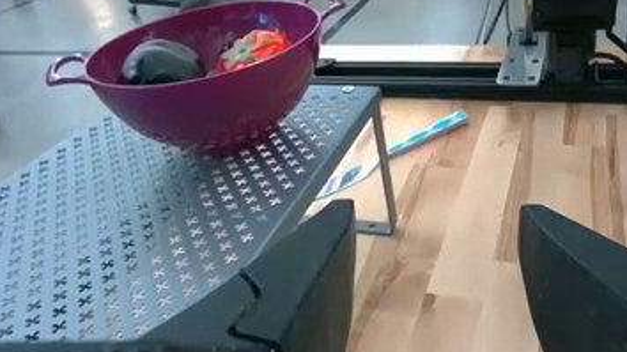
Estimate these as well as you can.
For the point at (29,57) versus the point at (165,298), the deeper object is the point at (29,57).
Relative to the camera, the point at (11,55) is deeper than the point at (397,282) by 362.6 centimeters.
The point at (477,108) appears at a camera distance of 65.7 centimeters.
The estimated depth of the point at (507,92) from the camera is 65.7 centimeters.
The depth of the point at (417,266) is 45.9 centimeters.
